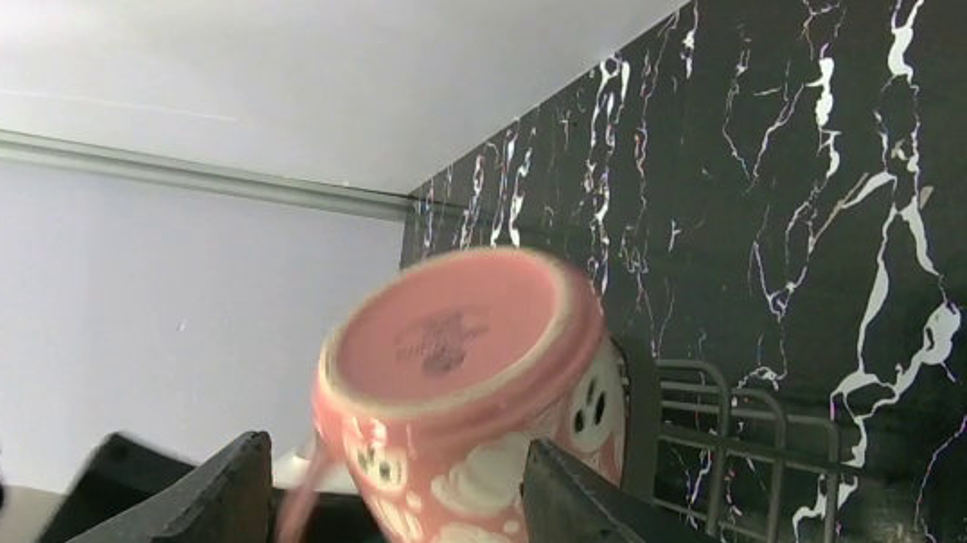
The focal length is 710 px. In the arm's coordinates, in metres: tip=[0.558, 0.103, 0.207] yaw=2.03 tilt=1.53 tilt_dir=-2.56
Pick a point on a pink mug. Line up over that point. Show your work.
Pink mug: pixel (482, 353)
Where the gripper would land: (488, 457)
Error right in the picture ≈ -0.005 m
Error up in the picture ≈ 0.030 m
Picture right, in the arm's axes = (cos(yaw), sin(yaw)) = (cos(2.03), sin(2.03)) = (-0.443, 0.896)
Picture up, in the arm's axes = (-sin(yaw), cos(yaw)) = (-0.896, -0.443)
Move = error right * picture right + error up * picture up = -0.005 * (-0.443, 0.896) + 0.030 * (-0.896, -0.443) = (-0.025, -0.018) m
Target = tip + move = (0.558, 0.103) + (-0.025, -0.018) = (0.533, 0.085) m
Distance to move = sqrt((-0.025)^2 + (-0.018)^2) = 0.031 m
Lined up before moving (within 0.02 m)? 0.031 >= 0.02, so no
